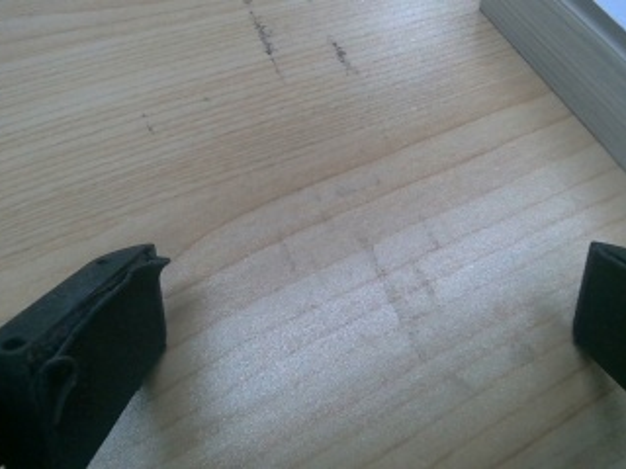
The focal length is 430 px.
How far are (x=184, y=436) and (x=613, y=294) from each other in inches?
3.53

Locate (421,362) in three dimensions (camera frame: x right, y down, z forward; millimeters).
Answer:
(25, 29, 95)

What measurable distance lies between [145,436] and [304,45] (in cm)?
12.1

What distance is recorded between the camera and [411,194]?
11.4cm

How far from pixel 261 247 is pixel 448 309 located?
4.9 centimetres

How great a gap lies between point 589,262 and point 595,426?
3.7 cm

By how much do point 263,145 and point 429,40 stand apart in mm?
68

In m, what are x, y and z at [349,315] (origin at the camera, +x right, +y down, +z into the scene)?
(0.009, 0.019, 0.101)

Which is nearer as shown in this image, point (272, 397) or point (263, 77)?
point (272, 397)

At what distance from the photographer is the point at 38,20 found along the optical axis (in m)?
0.150

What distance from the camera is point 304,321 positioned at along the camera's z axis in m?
0.101

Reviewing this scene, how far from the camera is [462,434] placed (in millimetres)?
89

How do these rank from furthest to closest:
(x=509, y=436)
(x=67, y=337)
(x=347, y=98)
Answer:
(x=347, y=98), (x=509, y=436), (x=67, y=337)

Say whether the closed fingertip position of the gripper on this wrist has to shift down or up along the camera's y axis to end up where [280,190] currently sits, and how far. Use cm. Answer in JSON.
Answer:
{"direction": "up", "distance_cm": 2.0}

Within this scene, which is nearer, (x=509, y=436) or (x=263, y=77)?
(x=509, y=436)

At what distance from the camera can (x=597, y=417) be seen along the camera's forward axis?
3.51 inches

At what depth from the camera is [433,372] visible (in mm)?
95

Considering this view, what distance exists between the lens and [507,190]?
0.114 metres

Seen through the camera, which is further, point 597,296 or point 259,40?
point 259,40

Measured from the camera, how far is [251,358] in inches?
3.84

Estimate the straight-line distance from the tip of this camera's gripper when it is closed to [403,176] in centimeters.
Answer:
2.7

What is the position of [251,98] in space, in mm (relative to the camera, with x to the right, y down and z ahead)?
(-19, -42, 131)

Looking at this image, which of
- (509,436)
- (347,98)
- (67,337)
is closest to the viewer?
(67,337)

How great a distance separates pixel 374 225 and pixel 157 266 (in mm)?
55

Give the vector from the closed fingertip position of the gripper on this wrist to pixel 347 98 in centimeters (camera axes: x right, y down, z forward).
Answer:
(-0.2, -4.9, 1.6)

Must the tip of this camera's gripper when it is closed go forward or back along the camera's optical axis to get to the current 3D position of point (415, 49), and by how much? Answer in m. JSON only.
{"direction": "forward", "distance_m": 0.024}

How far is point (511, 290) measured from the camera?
102mm
